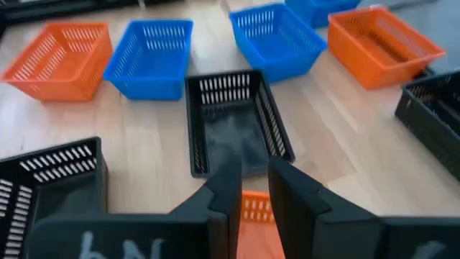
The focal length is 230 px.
What's the lateral misalignment of the blue basket @ <146, 70> relative to the jaws?
A. 16.2 centimetres left
B. 16.2 centimetres right
Answer: A
I'd like to know the vertical offset, gripper frame, from my fingers' line to the blue basket @ <146, 70>.
Answer: 0.8 centimetres up
At what distance from the camera does the blue basket @ <146, 70> appear?
A. 18.6 centimetres
B. 41.9 centimetres
C. 63.0 centimetres
D. 27.9 centimetres
Answer: B
